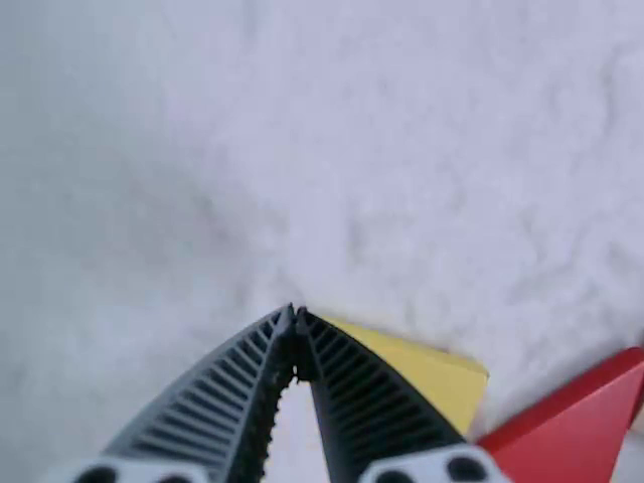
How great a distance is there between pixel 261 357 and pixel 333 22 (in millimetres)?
103

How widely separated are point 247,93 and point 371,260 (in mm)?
68

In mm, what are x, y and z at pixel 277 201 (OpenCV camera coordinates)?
(-15, -13, 152)

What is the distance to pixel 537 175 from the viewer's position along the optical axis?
0.148 meters

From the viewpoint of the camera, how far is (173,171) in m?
0.151

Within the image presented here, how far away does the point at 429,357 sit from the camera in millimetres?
153

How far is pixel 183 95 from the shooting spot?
0.147 m

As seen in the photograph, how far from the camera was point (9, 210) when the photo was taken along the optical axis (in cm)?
15.6

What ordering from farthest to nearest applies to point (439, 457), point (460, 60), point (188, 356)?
point (188, 356), point (460, 60), point (439, 457)

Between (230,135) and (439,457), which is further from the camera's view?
(230,135)

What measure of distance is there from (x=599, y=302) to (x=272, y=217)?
0.115 metres

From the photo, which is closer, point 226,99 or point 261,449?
point 261,449

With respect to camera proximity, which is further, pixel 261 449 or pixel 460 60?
pixel 460 60

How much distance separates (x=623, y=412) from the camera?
152mm

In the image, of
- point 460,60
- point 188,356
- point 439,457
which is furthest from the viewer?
point 188,356

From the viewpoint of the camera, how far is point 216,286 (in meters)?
0.158

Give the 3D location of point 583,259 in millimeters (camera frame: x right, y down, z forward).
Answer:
(87, 6, 152)

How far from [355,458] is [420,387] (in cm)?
7.8

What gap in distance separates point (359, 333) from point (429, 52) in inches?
3.69

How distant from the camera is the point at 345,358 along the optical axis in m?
0.104

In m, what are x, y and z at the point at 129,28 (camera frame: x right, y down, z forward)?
(-0.061, -0.067, 0.144)

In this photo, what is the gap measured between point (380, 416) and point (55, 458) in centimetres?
14.6

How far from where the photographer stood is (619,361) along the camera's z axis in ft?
0.510
